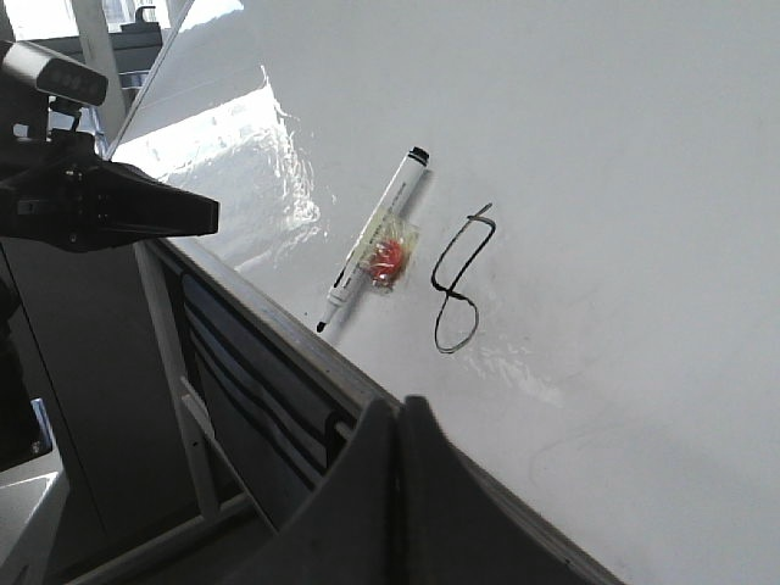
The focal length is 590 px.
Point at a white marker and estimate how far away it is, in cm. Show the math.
Pixel: (410, 171)
Edge pixels: (318, 331), (422, 149)
Size in the image = √((422 − 318)² + (331 − 149)²) = 210 px
Physical size ≈ 14.7 cm
Distance = focal length × physical size / size in the image = 590 × 14.7 / 210 = 41.3 cm
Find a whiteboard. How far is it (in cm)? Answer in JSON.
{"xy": [613, 127], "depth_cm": 31.9}
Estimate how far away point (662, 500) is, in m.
0.247
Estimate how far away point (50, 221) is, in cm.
34.1
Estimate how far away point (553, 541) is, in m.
0.268
